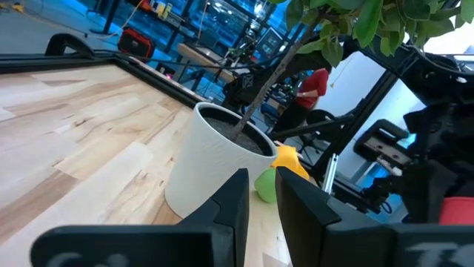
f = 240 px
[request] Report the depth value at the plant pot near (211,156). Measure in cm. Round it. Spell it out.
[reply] Twenty-eight centimetres
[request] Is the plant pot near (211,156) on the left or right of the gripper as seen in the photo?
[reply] Left
